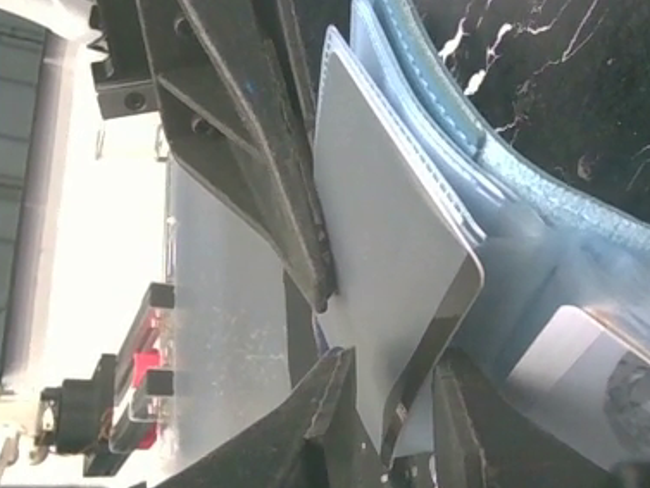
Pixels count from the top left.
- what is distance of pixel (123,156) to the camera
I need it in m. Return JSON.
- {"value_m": 1.02}
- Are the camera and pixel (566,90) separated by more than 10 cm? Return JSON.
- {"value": true}
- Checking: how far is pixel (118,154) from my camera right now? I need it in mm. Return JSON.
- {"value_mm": 1011}
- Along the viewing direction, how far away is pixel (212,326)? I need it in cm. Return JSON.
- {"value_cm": 73}
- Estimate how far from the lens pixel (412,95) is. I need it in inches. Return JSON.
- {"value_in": 5}
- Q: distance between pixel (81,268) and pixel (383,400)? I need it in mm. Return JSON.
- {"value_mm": 2414}
